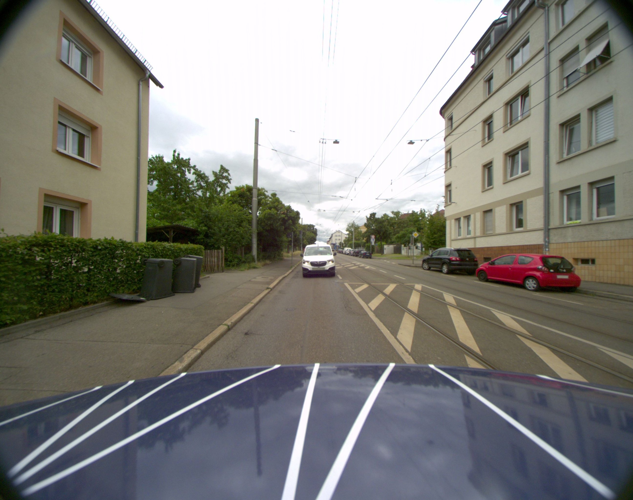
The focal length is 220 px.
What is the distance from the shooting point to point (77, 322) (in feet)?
14.1

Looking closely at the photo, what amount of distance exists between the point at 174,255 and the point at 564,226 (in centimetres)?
1720

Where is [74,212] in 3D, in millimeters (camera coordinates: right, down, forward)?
(-7648, -1269, 6996)

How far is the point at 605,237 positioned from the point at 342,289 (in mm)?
11086

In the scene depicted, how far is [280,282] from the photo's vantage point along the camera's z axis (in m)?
10.3

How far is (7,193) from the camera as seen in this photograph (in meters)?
5.32

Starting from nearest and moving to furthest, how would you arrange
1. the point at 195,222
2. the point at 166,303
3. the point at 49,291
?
1. the point at 49,291
2. the point at 166,303
3. the point at 195,222

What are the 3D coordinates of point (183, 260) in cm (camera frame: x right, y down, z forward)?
(-447, 28, 742)

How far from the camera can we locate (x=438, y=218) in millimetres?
51773

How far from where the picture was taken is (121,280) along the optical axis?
17.5 feet

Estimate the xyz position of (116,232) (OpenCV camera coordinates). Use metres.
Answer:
(-7.44, -0.74, 8.22)

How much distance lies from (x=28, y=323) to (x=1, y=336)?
289mm

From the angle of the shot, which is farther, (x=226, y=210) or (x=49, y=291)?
(x=226, y=210)

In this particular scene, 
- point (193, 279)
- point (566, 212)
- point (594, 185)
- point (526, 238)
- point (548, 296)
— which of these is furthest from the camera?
point (526, 238)

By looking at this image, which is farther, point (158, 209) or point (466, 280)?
point (158, 209)

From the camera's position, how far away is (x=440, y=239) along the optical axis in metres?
42.4

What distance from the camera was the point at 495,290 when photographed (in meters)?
9.38

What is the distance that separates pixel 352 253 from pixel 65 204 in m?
47.4

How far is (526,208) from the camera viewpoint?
12.7 metres

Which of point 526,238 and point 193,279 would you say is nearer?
point 193,279

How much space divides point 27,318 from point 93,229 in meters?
4.97

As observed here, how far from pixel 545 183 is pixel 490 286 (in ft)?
21.1

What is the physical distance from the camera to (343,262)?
84.2ft
